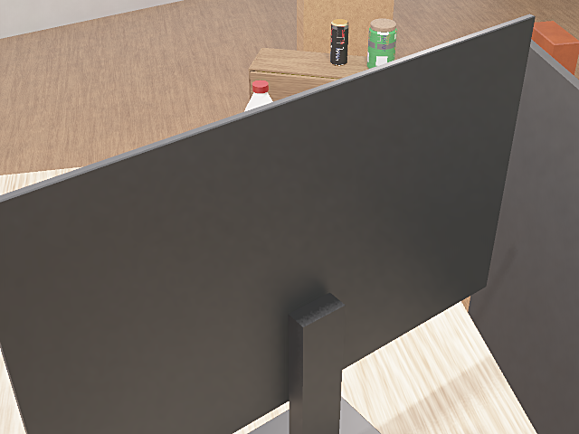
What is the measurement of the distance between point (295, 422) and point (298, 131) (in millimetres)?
361

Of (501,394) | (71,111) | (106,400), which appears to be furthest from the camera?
(71,111)

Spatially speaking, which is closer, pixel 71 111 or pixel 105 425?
pixel 105 425

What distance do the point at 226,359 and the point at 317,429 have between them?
0.589 ft

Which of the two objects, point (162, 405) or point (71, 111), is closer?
point (162, 405)

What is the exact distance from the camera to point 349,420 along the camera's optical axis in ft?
3.37

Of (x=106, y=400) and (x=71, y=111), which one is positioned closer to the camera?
(x=106, y=400)

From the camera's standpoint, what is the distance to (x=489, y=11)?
421.1 cm

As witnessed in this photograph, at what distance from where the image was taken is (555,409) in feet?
5.33

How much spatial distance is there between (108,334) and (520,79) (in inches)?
20.34

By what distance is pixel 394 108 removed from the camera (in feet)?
2.47

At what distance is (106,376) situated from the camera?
26.86 inches

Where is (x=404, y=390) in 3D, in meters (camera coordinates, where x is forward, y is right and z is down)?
(1.083, 0.159, 0.239)

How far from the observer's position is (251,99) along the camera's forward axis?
146.8cm

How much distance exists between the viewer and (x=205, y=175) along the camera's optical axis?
64.5 cm

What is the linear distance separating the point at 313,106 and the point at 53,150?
8.262 ft

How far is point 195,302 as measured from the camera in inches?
27.87

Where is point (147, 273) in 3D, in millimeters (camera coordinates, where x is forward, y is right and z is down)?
(656, -118, 47)

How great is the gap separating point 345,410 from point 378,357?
121 millimetres

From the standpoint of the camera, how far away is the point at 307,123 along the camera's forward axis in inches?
27.11

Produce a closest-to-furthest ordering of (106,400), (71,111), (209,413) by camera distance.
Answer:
(106,400) < (209,413) < (71,111)

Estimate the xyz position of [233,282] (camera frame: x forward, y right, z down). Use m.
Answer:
(0.727, -0.052, 0.061)

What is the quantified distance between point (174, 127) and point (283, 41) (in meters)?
0.98
